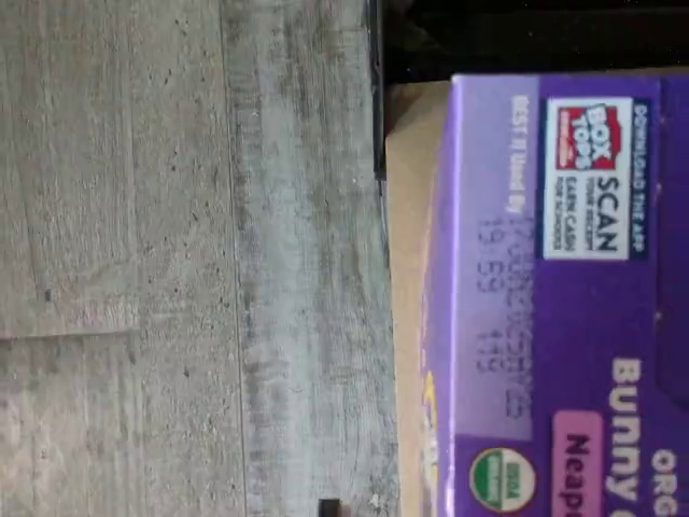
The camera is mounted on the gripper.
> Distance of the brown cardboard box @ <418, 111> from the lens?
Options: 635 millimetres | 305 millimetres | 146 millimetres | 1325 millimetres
305 millimetres
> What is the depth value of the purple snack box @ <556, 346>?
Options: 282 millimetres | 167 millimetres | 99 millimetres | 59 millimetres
99 millimetres
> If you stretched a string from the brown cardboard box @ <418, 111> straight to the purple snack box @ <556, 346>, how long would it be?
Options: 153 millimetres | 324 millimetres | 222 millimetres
222 millimetres
